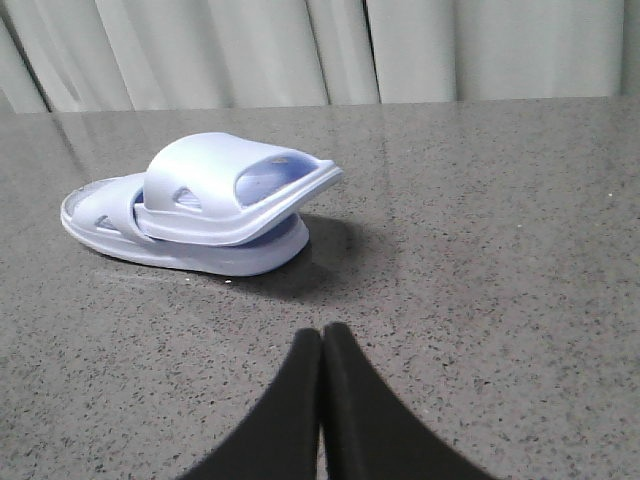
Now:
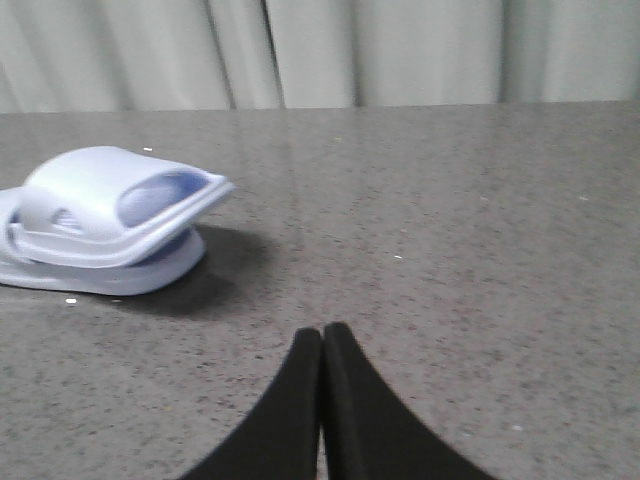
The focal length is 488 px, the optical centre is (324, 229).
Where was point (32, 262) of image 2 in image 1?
[153, 240]
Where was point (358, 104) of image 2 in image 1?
[460, 98]
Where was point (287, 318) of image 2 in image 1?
[397, 308]
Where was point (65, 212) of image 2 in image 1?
[186, 191]
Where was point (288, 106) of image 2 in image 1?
[386, 101]
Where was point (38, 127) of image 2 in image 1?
[148, 123]
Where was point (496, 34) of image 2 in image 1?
[620, 22]
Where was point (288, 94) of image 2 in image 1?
[385, 90]
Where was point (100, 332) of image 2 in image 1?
[214, 310]
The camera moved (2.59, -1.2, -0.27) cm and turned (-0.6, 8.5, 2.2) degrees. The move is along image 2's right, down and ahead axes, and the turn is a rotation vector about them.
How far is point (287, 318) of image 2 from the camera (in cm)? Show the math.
In image 1: (397, 308)
Lens distortion: small
With the camera's turn undone = (397, 308) rotated by (0.6, -8.5, -2.2) degrees = (327, 300)
Disparity in x = 327 - 287 = 40 px
Pixels from centre = 327 - 324 = 3 px
Depth = (focal length * move right - pixels from centre * move ahead) / disparity = (488 * 2.59 - 3 * (-0.27)) / 40 = (1263.92 - (-0.81)) / 40 = 1264.73 / 40 = 31.6 cm
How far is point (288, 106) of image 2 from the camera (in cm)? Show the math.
In image 1: (386, 101)
Lens distortion: small
With the camera's turn undone = (386, 101) rotated by (0.6, -8.5, -2.2) degrees = (308, 96)
Disparity in x = 308 - 288 = 20 px
Pixels from centre = 308 - 324 = -16 px
Depth = (focal length * move right - pixels from centre * move ahead) / disparity = (488 * 2.59 - (-16) * (-0.27)) / 20 = (1263.92 - 4.32) / 20 = 1259.6 / 20 = 63.0 cm
